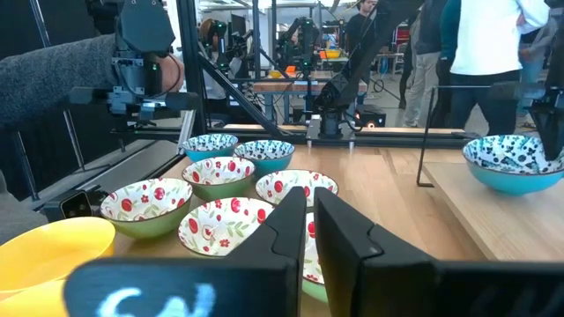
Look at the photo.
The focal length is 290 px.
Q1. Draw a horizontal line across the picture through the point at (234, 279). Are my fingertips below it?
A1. no

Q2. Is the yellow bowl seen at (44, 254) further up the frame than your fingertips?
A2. no

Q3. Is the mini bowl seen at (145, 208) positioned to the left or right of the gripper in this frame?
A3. left

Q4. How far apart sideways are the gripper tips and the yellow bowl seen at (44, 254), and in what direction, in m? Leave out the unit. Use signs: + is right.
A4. -0.289

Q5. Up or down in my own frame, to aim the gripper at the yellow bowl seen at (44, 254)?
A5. down

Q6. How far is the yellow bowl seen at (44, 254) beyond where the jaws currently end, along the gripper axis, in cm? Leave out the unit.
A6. 17.6

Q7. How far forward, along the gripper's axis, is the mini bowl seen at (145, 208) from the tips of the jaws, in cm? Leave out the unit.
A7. 27.7

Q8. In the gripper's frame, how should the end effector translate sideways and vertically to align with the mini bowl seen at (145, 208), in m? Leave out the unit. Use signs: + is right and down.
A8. [-0.214, 0.164]

